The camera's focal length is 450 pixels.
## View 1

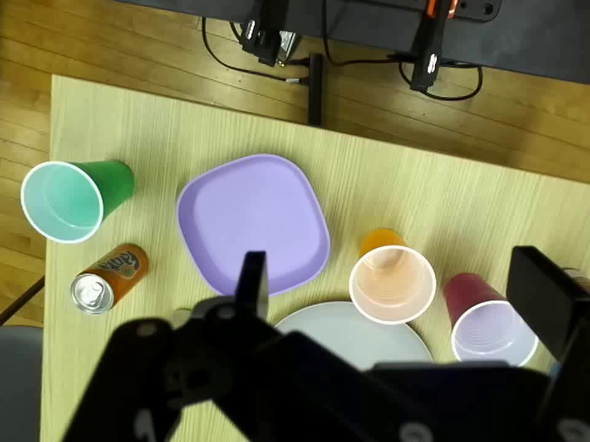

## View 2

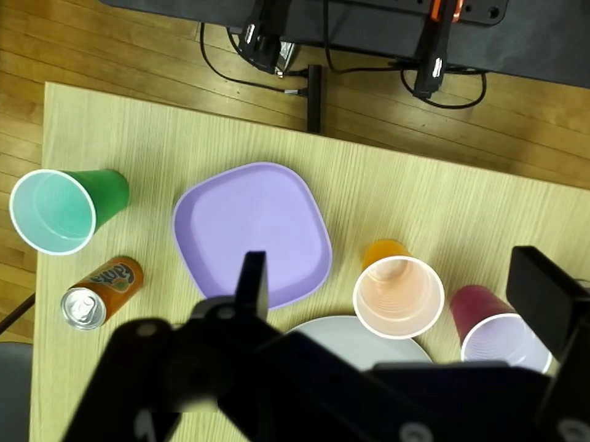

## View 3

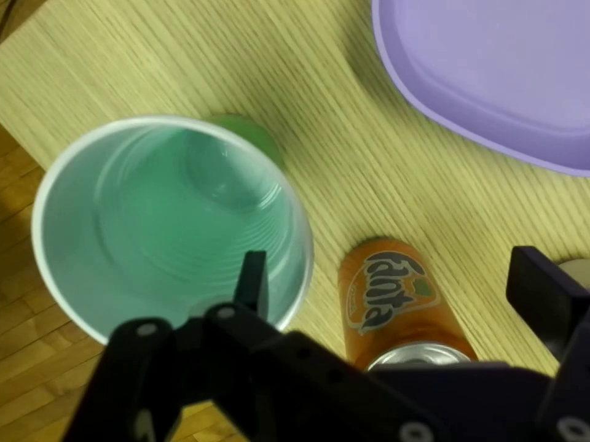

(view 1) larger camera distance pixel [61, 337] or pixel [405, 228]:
pixel [61, 337]
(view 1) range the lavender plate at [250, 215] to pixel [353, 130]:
76.3 centimeters
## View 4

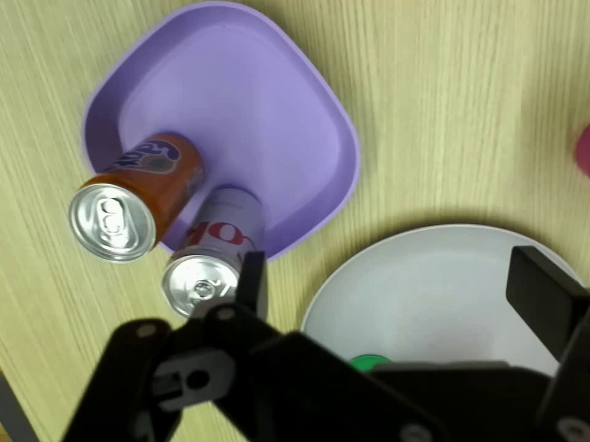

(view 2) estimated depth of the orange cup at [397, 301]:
53.1 centimeters
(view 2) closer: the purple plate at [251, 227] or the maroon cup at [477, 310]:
the maroon cup
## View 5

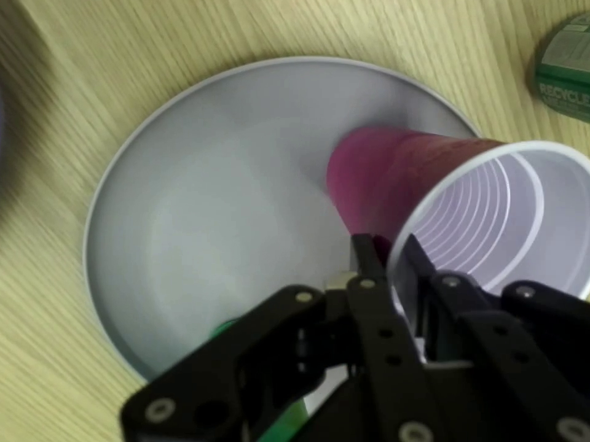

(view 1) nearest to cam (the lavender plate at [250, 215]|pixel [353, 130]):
the lavender plate at [250, 215]
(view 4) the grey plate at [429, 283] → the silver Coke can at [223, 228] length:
19.2 centimeters
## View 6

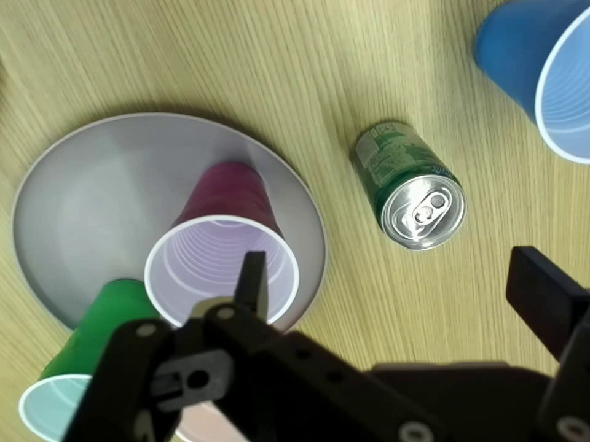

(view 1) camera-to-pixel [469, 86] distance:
121.7 centimeters
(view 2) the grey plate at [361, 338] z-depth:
60.2 centimeters
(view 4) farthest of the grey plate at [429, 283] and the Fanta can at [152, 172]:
the grey plate
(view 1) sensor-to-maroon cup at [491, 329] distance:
54.4 centimeters
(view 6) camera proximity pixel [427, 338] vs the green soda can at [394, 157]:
the green soda can at [394, 157]
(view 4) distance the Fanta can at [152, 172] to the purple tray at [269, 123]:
10.1 centimeters
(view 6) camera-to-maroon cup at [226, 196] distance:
29.0 centimeters
